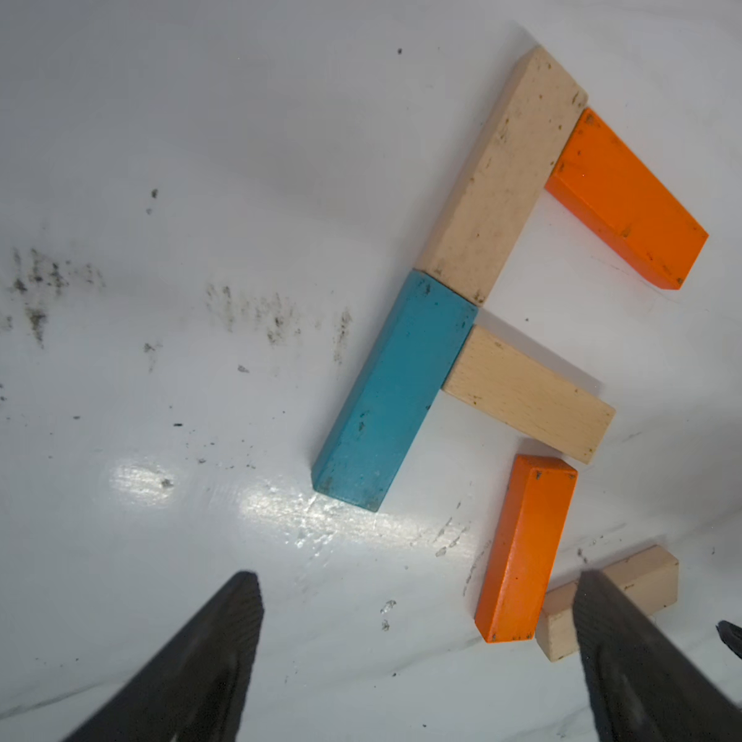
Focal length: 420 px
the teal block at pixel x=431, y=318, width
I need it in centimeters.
3.1
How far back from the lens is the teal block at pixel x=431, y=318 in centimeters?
16.2
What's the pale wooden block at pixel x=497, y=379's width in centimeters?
2.9
